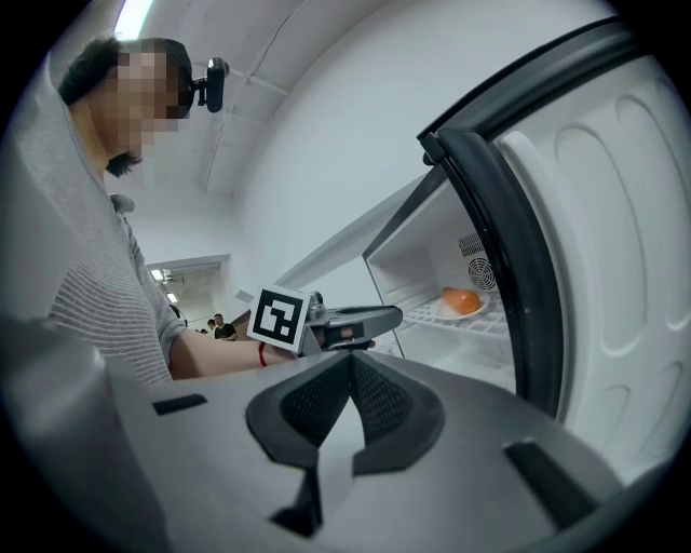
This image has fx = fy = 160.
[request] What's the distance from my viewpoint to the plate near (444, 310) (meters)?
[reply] 0.322
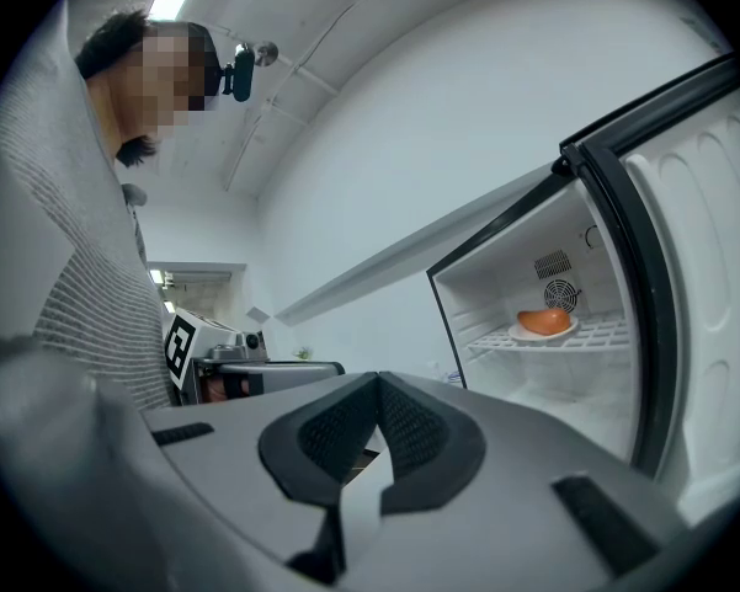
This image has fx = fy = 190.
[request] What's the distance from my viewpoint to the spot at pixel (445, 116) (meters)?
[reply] 0.606
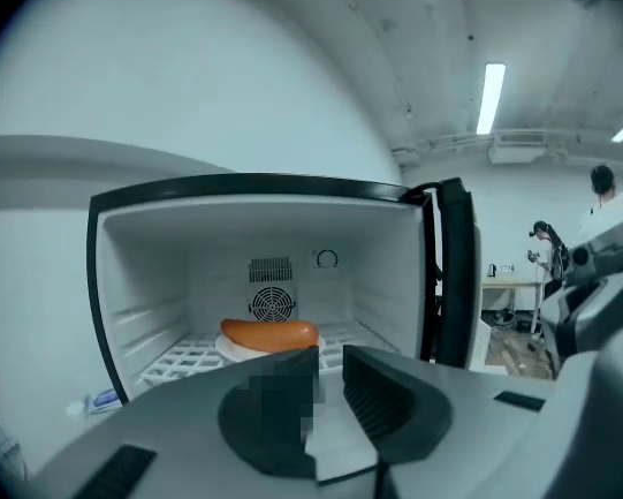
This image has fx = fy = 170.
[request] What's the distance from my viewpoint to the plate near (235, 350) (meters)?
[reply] 0.225
